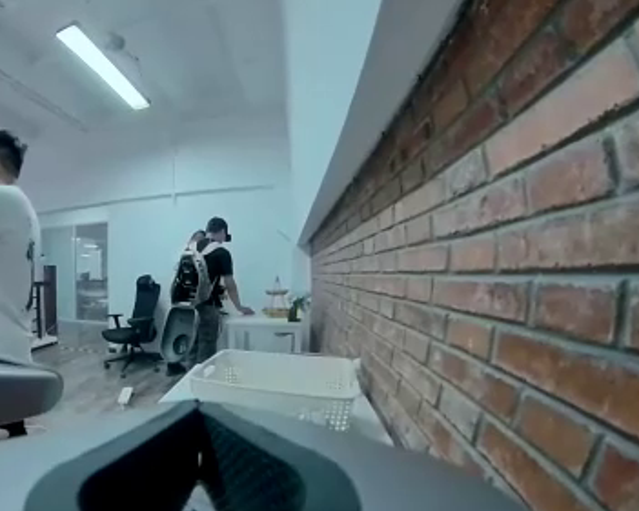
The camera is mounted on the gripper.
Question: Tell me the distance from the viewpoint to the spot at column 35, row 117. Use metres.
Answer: 2.05 meters.

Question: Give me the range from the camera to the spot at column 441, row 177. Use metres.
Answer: 0.50 meters.

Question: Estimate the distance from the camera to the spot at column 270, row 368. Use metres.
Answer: 0.73 meters.

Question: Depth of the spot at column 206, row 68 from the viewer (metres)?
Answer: 2.29 meters.

